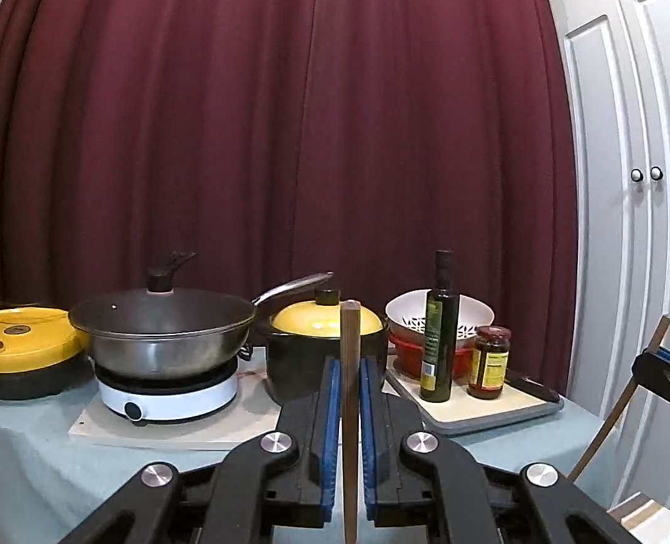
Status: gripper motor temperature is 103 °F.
Tell me the distance between the spot at (99, 192) and the wok located at (164, 335). I need it in cm. Digits only. 56.2
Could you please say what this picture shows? A robot gripper holds an upright wooden stick in front of a cloth-covered table with pans, a portable stove, a bottle, a jar and bowls, with a curtain behind.
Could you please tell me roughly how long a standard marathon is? About 42.2 kilometres
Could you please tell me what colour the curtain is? Dark red or maroon
Camera-to-wok located at (164, 335) range? I need it in cm. Digits only. 46.8
Can you tell me which is farther away, the spot at (517, 230) or the spot at (550, 457)? spot at (517, 230)
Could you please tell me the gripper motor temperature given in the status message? The gripper motor temperature is 103 °F.
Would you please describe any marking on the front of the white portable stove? It has a round dark knob on its white front.
